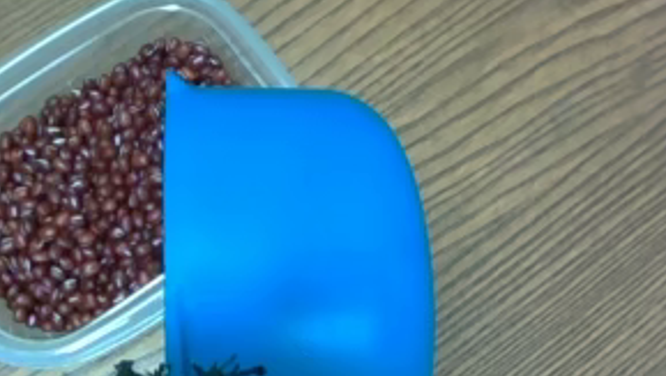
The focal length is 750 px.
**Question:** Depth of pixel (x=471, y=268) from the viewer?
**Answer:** 365 millimetres from the camera.

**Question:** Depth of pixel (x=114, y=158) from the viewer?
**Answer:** 304 millimetres from the camera.

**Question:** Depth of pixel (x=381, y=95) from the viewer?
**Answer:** 377 millimetres from the camera.

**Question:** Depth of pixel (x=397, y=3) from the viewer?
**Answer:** 389 millimetres from the camera.

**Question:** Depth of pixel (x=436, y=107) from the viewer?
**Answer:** 380 millimetres from the camera.

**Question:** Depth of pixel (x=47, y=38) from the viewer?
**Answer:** 285 millimetres from the camera.

